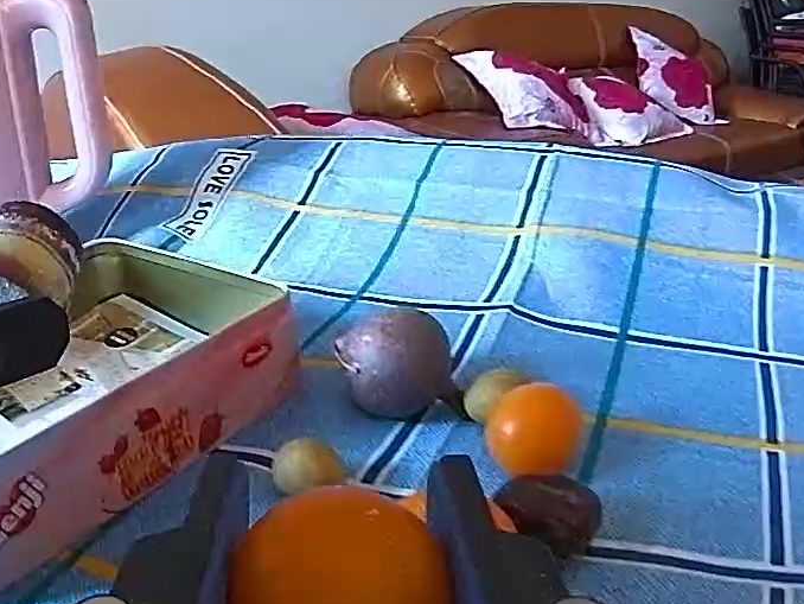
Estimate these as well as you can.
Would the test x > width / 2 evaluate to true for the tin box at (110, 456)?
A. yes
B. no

B

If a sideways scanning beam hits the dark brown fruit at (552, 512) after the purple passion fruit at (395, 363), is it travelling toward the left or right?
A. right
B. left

A

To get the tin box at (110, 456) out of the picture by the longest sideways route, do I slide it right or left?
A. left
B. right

B

